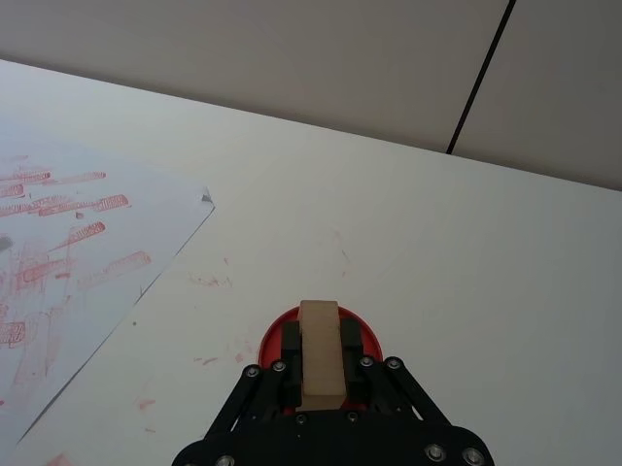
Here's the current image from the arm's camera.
### what is distance of the tan wooden stamp located at x=318, y=365 to the camera
Measure in centimeters. Answer in a sentence.
Its depth is about 15.3 cm.

### Estimate depth: the surface at x=442, y=74. Measure in centimeters. Tell me briefly.
Close to 29.3 cm.

### What's the distance from my viewpoint to the flat red disc located at x=272, y=338 in centimeters? Tell me briefly.
About 19.0 cm from the camera.

### Does the surface at x=530, y=63 lie farther from the camera than the surface at x=362, y=439?
Yep.

### Answer this for the image: the surface at x=488, y=105 closer to the camera than the surface at x=25, y=378?
Nope.

### What depth does the camera see the surface at x=534, y=71 at in centimeters? Answer in a sentence.
I'd say 27.1 cm.

